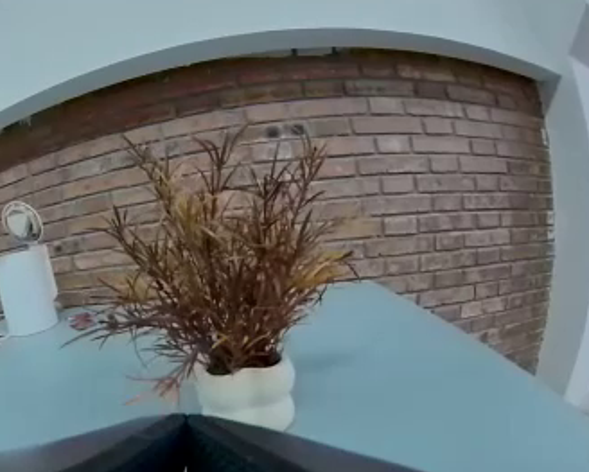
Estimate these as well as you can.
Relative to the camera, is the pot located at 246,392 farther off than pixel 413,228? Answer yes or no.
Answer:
no
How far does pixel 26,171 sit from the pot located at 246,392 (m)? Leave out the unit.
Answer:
0.960
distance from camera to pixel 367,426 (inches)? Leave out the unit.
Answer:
9.2
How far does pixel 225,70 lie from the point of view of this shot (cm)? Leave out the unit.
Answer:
71.9
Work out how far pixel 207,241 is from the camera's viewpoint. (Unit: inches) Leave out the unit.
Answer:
6.6
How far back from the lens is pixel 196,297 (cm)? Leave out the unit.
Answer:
17.4
